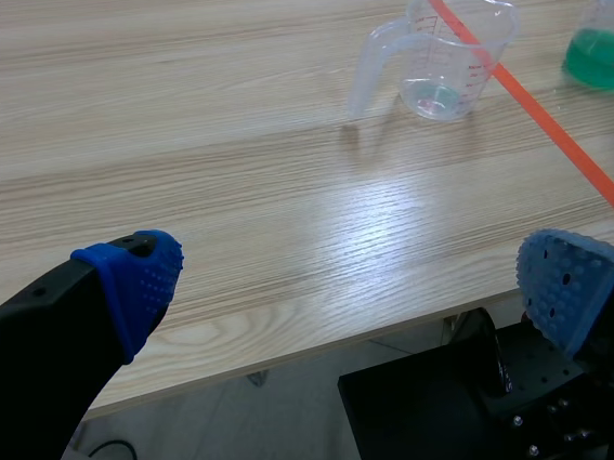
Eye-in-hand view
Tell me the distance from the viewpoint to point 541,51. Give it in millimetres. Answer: about 478 millimetres
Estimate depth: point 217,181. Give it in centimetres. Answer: about 34.9 centimetres
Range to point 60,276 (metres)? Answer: about 0.083 metres
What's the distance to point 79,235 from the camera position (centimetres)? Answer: about 31.4 centimetres
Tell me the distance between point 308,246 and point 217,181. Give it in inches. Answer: about 3.8 inches
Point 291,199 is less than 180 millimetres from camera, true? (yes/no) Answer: no
